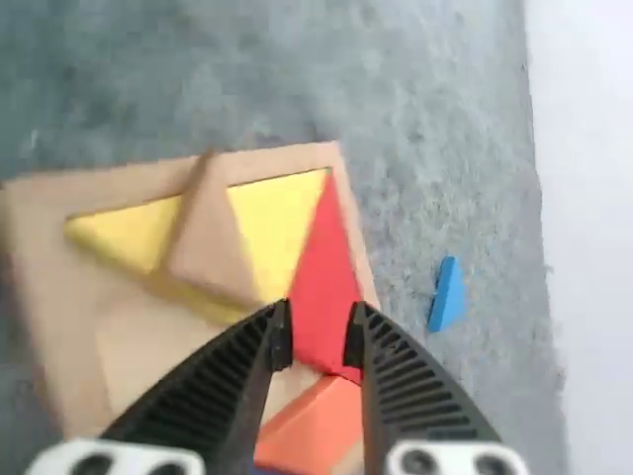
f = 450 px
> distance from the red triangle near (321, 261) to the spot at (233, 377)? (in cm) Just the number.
8.4
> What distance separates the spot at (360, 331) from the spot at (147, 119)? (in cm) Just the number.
8.9
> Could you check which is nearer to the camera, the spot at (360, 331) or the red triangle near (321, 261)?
spot at (360, 331)
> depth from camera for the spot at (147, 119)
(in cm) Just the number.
13.7
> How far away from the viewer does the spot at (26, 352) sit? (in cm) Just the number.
10.3
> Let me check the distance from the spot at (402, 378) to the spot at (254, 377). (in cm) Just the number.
3.2
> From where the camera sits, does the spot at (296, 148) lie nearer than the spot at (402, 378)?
No.
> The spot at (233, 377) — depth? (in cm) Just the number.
9.5
